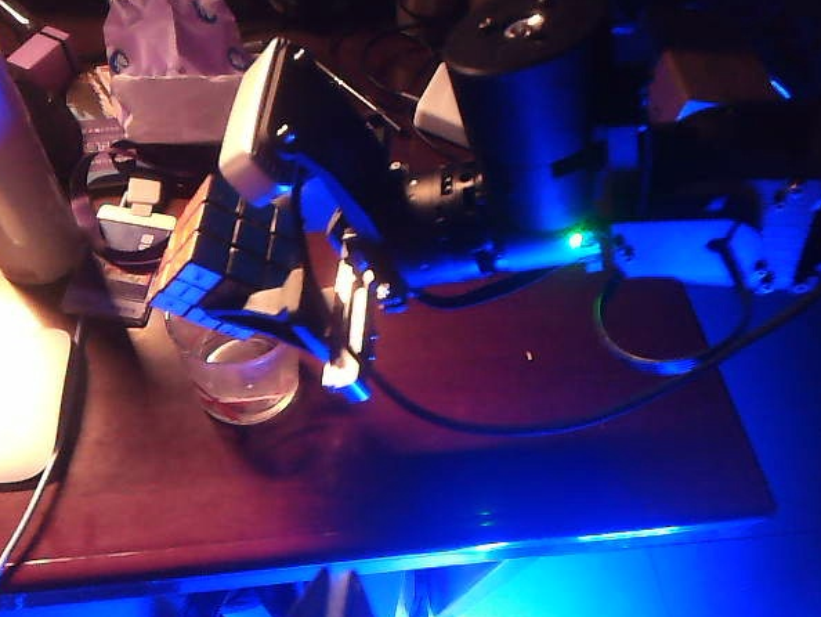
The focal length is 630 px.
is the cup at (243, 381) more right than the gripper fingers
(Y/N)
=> N
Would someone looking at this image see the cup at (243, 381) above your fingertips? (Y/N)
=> Y
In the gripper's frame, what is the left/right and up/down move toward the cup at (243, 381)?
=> left: 3.6 inches, down: 5.6 inches
